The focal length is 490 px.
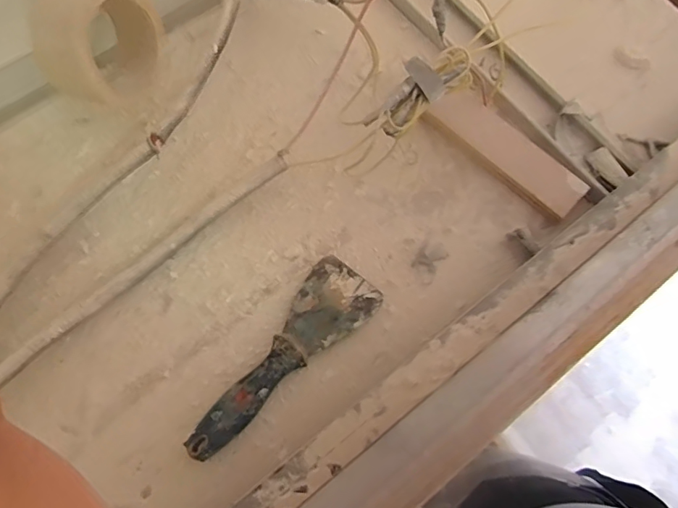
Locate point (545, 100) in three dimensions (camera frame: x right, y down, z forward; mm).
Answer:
(221, -165, 526)

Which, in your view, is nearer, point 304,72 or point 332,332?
point 332,332

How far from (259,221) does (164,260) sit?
95 millimetres

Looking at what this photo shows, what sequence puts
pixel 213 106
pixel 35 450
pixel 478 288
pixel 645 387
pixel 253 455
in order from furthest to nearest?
1. pixel 645 387
2. pixel 213 106
3. pixel 478 288
4. pixel 253 455
5. pixel 35 450

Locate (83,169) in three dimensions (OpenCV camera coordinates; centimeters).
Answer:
(-25.9, -8.6, 49.7)

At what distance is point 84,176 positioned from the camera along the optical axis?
49.2cm

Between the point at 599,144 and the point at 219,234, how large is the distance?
1.305 feet

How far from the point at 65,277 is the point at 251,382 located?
0.687ft

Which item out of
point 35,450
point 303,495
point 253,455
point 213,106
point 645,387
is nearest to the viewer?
point 35,450

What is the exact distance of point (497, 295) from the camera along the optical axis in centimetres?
42.1

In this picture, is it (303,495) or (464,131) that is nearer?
(303,495)

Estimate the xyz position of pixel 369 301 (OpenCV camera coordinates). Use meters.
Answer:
(0.028, 0.043, 0.448)

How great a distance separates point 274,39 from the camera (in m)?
0.55

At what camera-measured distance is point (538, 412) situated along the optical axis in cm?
244.0

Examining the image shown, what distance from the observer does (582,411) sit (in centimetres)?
240.6

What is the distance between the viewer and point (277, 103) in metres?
0.52

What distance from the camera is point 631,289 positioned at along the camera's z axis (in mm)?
398

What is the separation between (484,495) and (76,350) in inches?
19.34

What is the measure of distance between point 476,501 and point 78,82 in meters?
0.62

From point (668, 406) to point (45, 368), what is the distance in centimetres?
254.2

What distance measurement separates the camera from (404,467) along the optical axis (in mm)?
358

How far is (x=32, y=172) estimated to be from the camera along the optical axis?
49.1 cm

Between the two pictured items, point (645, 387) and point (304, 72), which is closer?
point (304, 72)
